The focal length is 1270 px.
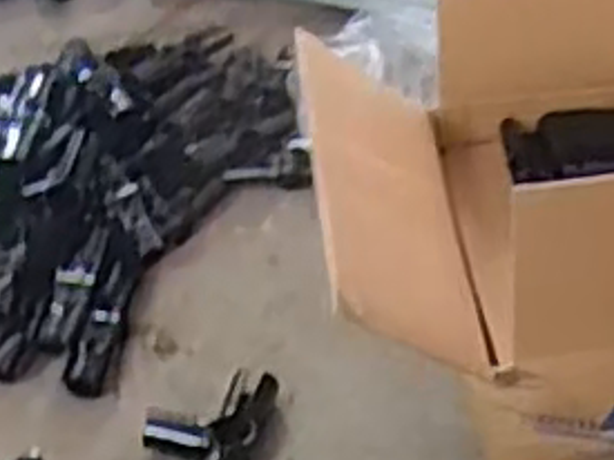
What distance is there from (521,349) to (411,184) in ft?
0.519

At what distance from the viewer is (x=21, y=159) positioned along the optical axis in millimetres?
1182

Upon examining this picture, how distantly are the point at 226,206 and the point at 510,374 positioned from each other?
1.358 ft

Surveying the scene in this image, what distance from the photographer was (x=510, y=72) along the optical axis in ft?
3.657

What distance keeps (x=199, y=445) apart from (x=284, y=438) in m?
0.067

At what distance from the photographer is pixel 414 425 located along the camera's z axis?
3.384 ft

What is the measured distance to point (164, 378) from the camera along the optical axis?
1055mm

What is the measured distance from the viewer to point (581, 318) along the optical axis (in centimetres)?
86.1

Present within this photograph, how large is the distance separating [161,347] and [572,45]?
1.451 feet

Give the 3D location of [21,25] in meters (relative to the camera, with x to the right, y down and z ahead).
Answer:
(-0.311, -0.224, 1.455)

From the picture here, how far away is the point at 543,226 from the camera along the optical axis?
836 millimetres

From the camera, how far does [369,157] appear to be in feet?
3.043

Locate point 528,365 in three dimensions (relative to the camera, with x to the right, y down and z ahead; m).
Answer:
(0.154, 0.094, 0.879)

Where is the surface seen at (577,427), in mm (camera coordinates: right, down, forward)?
(195, 143, 903)

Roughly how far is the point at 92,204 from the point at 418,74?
0.352 meters

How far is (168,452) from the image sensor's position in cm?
98.5

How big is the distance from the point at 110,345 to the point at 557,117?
1.431 ft

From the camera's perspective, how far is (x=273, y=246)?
3.878 feet

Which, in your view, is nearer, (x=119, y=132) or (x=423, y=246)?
(x=423, y=246)
